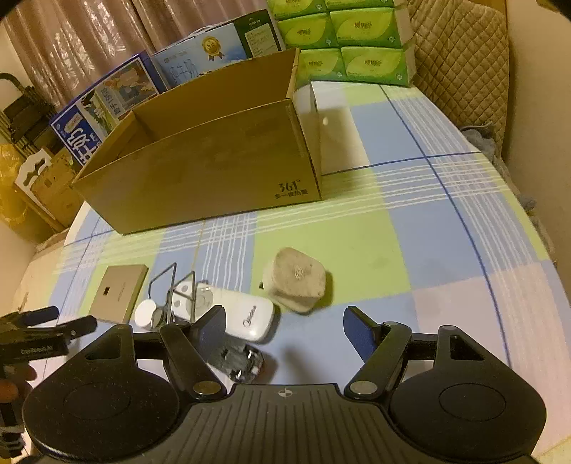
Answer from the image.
1. Jaw opening for the beige plug adaptor at pixel <294, 277>?
(A) 5.2 cm
(B) 8.5 cm
(C) 13.7 cm
A
2. From the beige plug adaptor at pixel <294, 277>, how far is the quilted backrest at pixel <464, 97>?
(A) 47.7 cm
(B) 73.2 cm
B
3. How much distance separates the camera from the quilted backrest at pixel <464, 97>?
(A) 11.7 cm
(B) 24.9 cm
(C) 52.8 cm
(D) 112.0 cm
C
4. i need the depth for the cardboard box at pixel <231, 140>
(A) 13.0 cm
(B) 23.4 cm
B
